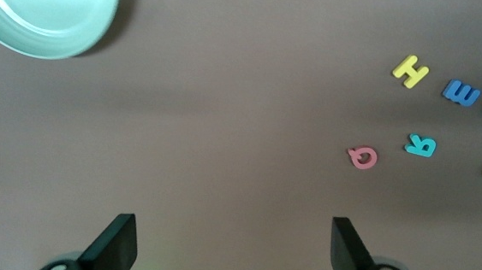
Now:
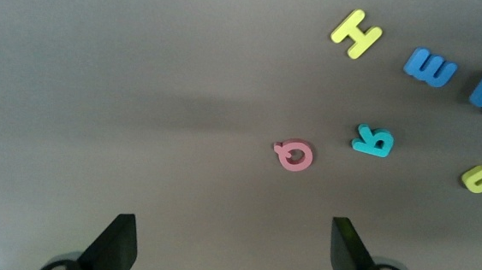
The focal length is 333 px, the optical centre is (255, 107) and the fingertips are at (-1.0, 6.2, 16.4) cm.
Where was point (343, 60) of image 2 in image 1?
[401, 89]
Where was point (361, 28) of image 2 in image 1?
[414, 67]
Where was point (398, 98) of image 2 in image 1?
[439, 114]
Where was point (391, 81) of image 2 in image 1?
[434, 103]
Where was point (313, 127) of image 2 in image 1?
[377, 136]
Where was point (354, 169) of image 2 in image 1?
[407, 166]
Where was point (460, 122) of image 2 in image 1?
out of view
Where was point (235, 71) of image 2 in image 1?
[322, 97]
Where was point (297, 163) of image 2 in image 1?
[365, 163]
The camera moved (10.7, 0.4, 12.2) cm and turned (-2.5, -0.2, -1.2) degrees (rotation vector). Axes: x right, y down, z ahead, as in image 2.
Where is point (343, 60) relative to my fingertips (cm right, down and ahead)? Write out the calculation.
In image 1: (401, 89)
Lens distortion: small
With the camera's turn undone = (401, 89) rotated by (2.5, 0.2, 1.2) degrees = (403, 77)
Parallax in x = 403 - 343 = 60 px
Pixels from centre = 403 - 255 = 148 px
Depth = (focal length · move right - pixels from centre · move ahead) / parallax = (333 · 10.7 - 148 · 12.2) / 60 = (3563.1 - 1805.6) / 60 = 1757.5 / 60 = 29.3 cm
Right of the camera = (x - centre x) · depth / focal length = (343 - 255) · 29.3 / 333 = 7.7 cm
Down from the camera = (y - centre y) · depth / focal length = (60 - 107) · 29.3 / 333 = -4.1 cm
Offset = (right, down, depth) - fingertips = (7.7, -4.1, 29.3) - (-1.0, 6.2, 16.4) = (8.7, -10.3, 12.9) cm
Between the fingers? no
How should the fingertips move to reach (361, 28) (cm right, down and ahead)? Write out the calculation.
In image 1: (414, 67)
Lens distortion: small
With the camera's turn undone = (414, 67) rotated by (2.5, 0.2, 1.2) degrees = (417, 55)
Parallax in x = 417 - 361 = 56 px
Pixels from centre = 417 - 255 = 162 px
Depth = (focal length · move right - pixels from centre · move ahead) / parallax = (333 · 10.7 - 162 · 12.2) / 56 = (3563.1 - 1976.4) / 56 = 1586.7 / 56 = 28.3 cm
Right of the camera ≈ 9.1 cm
Down from the camera ≈ -6.8 cm
Offset = (right, down, depth) - fingertips = (9.1, -6.8, 28.3) - (-1.0, 6.2, 16.4) = (10.1, -13.0, 11.9) cm
Between the fingers? no
